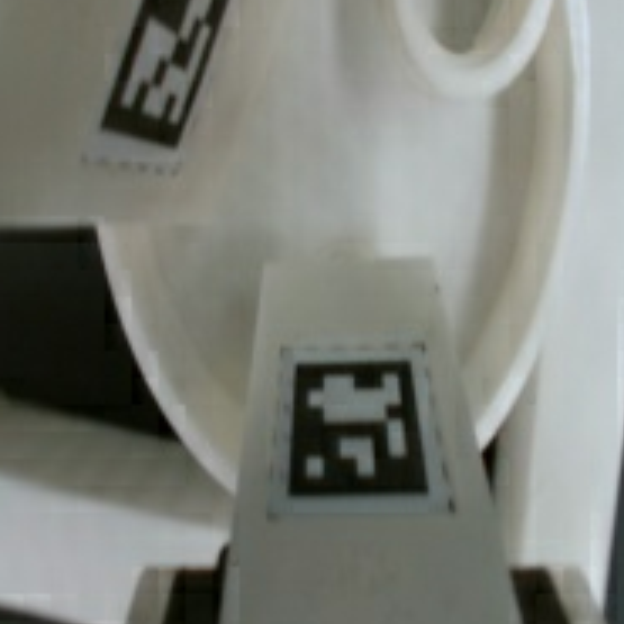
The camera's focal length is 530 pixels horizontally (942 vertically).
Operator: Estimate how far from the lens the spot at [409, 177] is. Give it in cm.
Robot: 14.0cm or so.
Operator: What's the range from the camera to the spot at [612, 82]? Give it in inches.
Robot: That's 4.6in.
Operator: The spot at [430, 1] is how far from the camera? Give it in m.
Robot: Roughly 0.134m from the viewpoint.
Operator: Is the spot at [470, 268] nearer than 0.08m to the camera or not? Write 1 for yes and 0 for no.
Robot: 0
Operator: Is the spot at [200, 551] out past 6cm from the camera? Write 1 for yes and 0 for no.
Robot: 1
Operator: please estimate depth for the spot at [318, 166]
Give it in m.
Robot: I'd estimate 0.142m.
